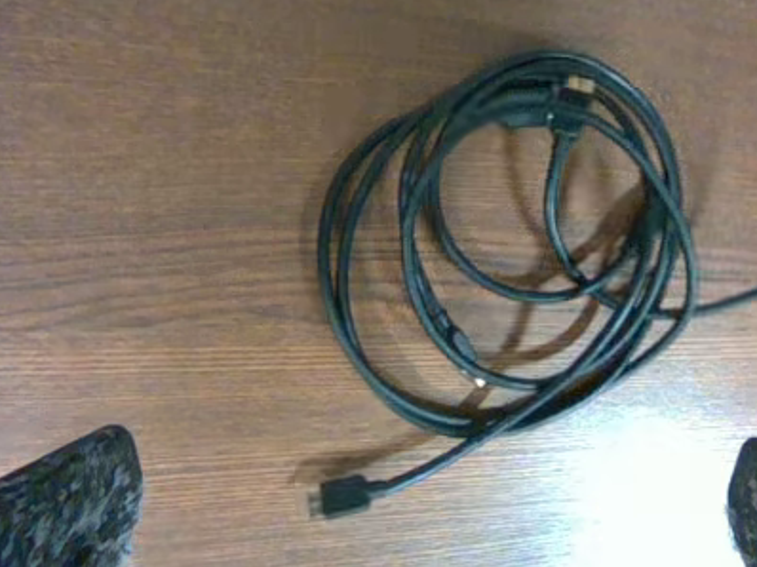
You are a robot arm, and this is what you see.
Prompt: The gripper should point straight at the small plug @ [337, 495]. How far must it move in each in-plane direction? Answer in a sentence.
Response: Move 50 mm left and 150 mm down to align with the small plug @ [337, 495].

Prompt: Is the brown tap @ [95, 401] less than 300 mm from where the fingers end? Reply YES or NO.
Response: I can't spot any brown tap.

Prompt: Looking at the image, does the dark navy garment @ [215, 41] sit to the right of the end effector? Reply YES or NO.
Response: I'd need a view that shows the dark navy garment, and this one doesn't.

